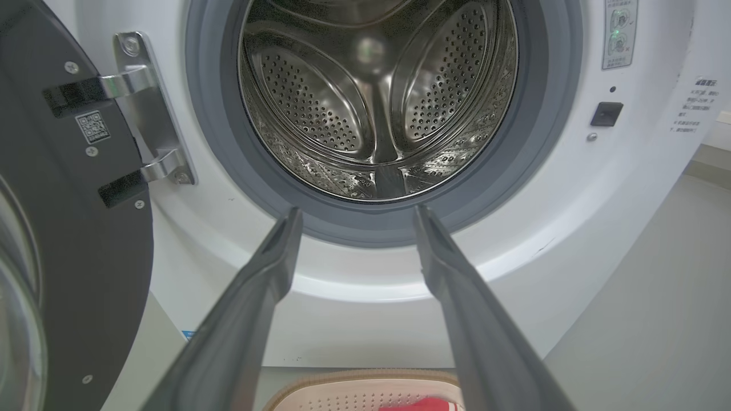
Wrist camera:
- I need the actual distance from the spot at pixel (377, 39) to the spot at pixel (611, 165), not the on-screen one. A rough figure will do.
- Around 454 mm.
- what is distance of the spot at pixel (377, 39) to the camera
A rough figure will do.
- Around 554 mm.
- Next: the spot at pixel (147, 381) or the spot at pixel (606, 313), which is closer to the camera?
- The spot at pixel (147, 381).
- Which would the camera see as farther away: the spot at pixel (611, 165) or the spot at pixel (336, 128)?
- The spot at pixel (336, 128).
